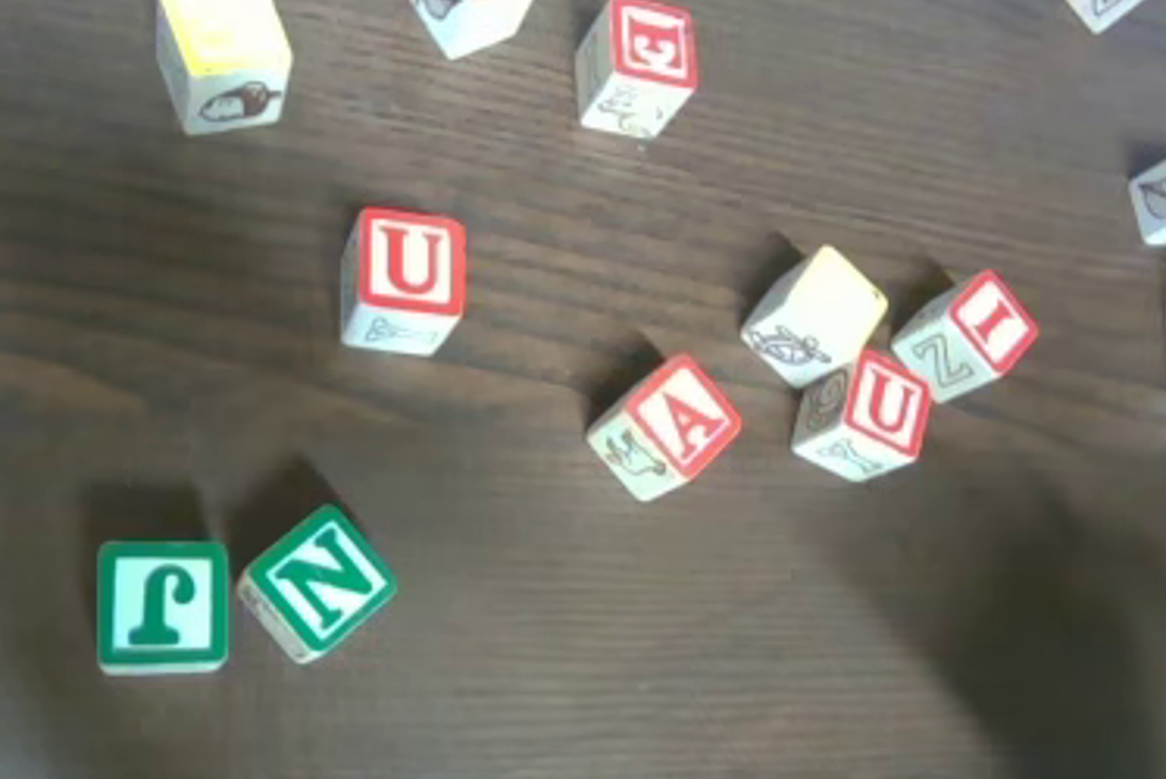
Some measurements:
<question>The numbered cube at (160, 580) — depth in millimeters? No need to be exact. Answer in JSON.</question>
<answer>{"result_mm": 247}</answer>
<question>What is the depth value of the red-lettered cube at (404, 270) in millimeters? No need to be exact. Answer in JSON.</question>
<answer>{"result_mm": 284}</answer>
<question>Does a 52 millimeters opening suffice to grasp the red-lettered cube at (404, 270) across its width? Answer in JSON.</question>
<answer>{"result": true}</answer>
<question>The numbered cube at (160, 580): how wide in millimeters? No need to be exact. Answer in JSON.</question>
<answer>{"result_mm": 30}</answer>
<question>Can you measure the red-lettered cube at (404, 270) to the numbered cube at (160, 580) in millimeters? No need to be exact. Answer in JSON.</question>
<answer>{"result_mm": 108}</answer>
